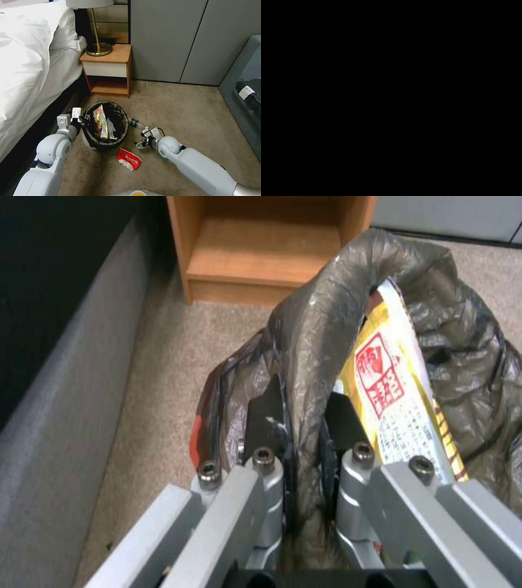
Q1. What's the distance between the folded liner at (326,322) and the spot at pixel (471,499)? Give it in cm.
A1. 7.9

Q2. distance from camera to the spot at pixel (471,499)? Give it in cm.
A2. 7.7

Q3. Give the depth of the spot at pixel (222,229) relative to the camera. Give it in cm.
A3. 67.5

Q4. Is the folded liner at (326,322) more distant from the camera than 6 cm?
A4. yep

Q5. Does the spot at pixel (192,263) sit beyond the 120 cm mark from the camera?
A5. nope

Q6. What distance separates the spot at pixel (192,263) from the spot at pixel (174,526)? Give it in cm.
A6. 60.7

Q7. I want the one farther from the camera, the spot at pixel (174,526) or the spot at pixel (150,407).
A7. spot at pixel (150,407)

